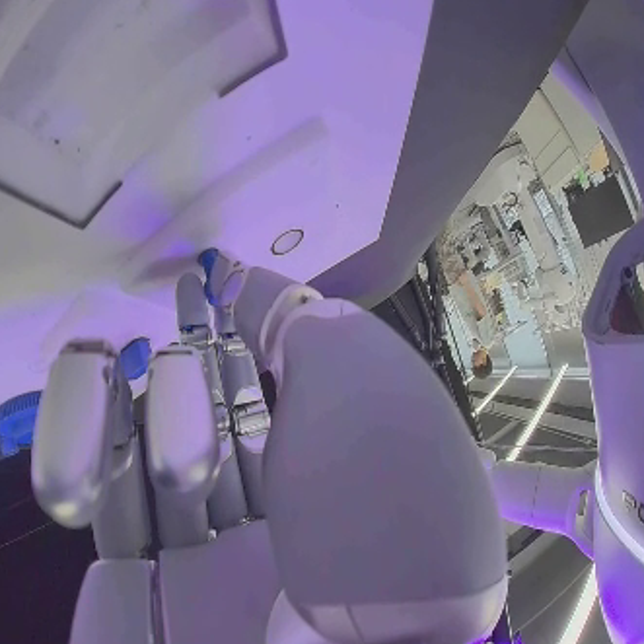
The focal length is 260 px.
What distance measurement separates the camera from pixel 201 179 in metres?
0.089

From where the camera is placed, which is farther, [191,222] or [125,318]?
[125,318]

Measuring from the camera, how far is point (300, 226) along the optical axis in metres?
0.164

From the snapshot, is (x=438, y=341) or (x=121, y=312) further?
(x=438, y=341)

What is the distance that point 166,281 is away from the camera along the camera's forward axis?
0.409 feet

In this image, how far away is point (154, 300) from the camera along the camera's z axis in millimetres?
132

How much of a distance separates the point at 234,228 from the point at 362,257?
7.55 inches

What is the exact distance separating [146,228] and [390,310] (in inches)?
27.03

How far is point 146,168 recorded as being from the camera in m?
0.070

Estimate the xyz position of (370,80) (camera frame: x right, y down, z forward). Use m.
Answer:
(0.022, -0.081, 0.094)

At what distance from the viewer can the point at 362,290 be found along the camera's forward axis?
449 millimetres

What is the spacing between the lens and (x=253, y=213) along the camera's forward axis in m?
0.124

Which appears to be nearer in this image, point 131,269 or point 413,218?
point 131,269

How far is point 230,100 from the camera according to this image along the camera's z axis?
70 mm

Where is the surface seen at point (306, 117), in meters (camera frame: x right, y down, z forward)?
(-0.005, -0.066, 0.095)

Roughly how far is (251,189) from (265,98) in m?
0.038

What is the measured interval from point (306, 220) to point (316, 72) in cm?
8.6
